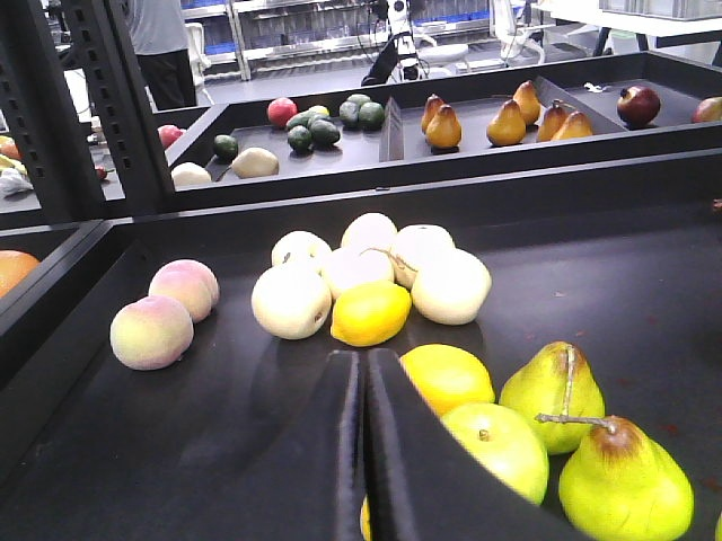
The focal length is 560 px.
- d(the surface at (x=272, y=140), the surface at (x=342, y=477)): 138.4 cm.
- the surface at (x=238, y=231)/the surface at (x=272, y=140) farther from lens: The surface at (x=272, y=140).
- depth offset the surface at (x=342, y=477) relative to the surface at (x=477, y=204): -73.3 cm.
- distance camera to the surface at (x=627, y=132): 88.6 cm.
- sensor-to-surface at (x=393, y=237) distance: 70.6 cm.
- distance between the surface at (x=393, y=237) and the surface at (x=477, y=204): 16.9 cm.
